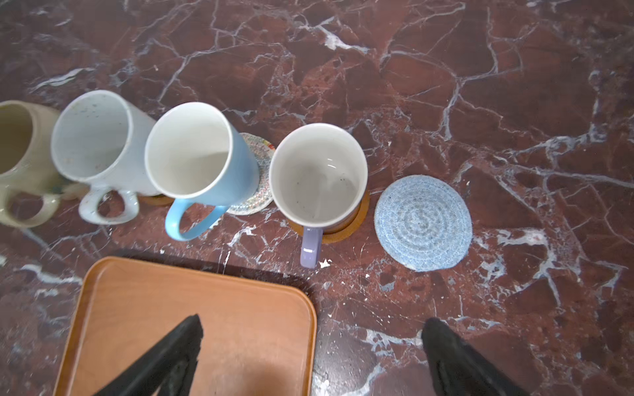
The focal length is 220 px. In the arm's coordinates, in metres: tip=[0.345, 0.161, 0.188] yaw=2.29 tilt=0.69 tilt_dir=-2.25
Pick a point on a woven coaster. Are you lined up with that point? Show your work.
Woven coaster: pixel (262, 151)
Going straight down, the gripper lands at: (326, 276)
Gap right in the image ≈ -0.082 m
Gap up in the image ≈ 0.153 m
Image right, in the arm's axes = (cos(yaw), sin(yaw)) = (cos(2.29), sin(2.29)) = (-0.659, 0.752)
Image up, in the arm's axes = (-sin(yaw), cos(yaw)) = (-0.752, -0.659)
Move = gap right · image right + gap up · image up = -0.082 · (-0.659, 0.752) + 0.153 · (-0.752, -0.659) = (-0.061, -0.162) m
New position = tip + move = (0.345, 0.161) + (-0.061, -0.162) = (0.284, -0.001) m
Length of the move = √((-0.061)² + (-0.162)²) = 0.173 m
Lined up (within 0.02 m)? 0.173 ≥ 0.02, so no
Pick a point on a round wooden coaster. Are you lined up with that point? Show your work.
Round wooden coaster: pixel (346, 229)
Going straight down, the gripper lands at: (326, 276)
Gap right in the image ≈ 0.026 m
Gap up in the image ≈ 0.052 m
Image right, in the arm's axes = (cos(yaw), sin(yaw)) = (cos(2.29), sin(2.29)) = (-0.659, 0.752)
Image up, in the arm's axes = (-sin(yaw), cos(yaw)) = (-0.752, -0.659)
Move = gap right · image right + gap up · image up = 0.026 · (-0.659, 0.752) + 0.052 · (-0.752, -0.659) = (-0.056, -0.015) m
New position = tip + move = (0.345, 0.161) + (-0.056, -0.015) = (0.289, 0.146) m
Length of the move = √((-0.056)² + (-0.015)²) = 0.058 m
Lined up (within 0.02 m)? 0.058 ≥ 0.02, so no
